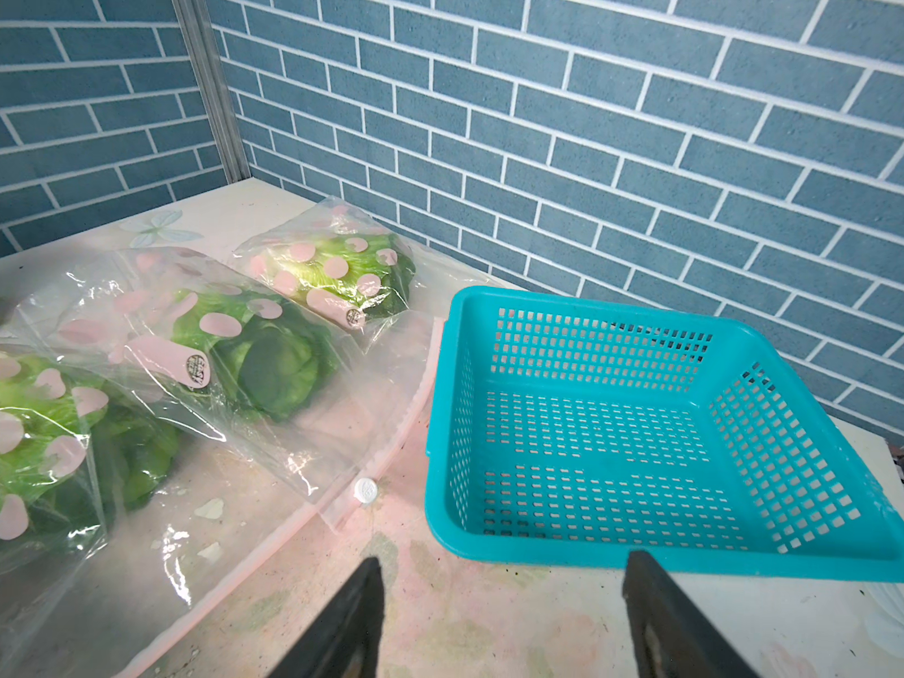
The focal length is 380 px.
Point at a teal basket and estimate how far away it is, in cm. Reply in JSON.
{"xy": [627, 427], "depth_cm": 44.5}
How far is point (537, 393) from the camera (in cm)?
45.8
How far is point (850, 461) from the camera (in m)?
0.32
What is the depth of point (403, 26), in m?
0.51
